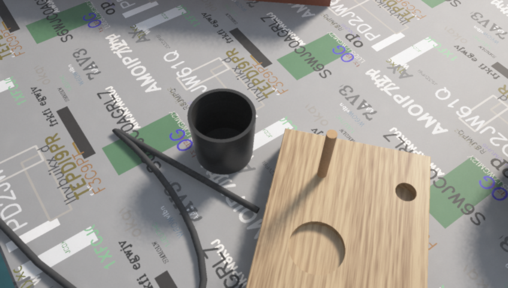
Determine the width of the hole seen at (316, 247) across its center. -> about 0.03m
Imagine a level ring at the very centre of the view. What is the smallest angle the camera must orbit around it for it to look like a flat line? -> about 55 degrees
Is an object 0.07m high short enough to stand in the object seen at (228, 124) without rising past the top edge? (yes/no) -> no
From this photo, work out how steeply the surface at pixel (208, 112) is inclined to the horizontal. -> about 88 degrees
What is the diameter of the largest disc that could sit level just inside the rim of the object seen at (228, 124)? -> about 0.04m
